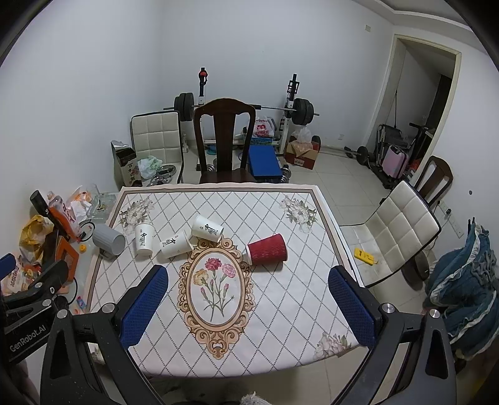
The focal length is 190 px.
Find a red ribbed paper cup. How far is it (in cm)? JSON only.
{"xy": [271, 249], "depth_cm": 53.3}
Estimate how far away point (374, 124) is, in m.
2.341
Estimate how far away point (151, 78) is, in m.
1.381
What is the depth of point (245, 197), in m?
0.769
